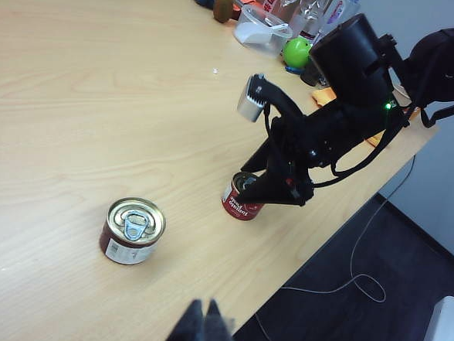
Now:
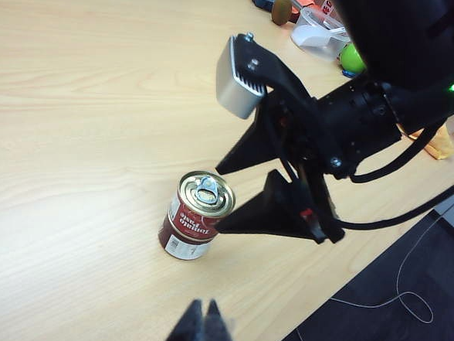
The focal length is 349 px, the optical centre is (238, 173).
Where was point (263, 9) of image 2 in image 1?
[205, 7]
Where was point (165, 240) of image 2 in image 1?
[105, 246]
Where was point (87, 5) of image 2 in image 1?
[13, 5]
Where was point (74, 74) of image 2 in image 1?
out of view
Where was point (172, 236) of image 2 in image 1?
[111, 240]
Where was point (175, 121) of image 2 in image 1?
[115, 123]
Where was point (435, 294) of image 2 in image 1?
[386, 274]
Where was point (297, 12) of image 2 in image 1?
[239, 10]
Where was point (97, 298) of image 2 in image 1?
[33, 314]
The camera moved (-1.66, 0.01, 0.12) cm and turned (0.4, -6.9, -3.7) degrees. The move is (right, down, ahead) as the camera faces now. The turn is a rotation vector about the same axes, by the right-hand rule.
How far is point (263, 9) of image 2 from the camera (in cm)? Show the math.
Match in image 1: (205, 7)
Lens distortion: small
Without the rotation = (205, 7) rotated by (-0.4, 6.9, 3.7) degrees = (258, 10)
Disparity in x = 258 - 263 = -5 px, too small to triangulate
Depth: about 109.2 cm
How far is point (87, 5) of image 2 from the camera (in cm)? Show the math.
Match in image 1: (13, 5)
Lens distortion: small
Without the rotation = (13, 5) rotated by (-0.4, 6.9, 3.7) degrees = (79, 7)
Disparity in x = 79 - 87 = -8 px, too small to triangulate
Depth: about 63.5 cm
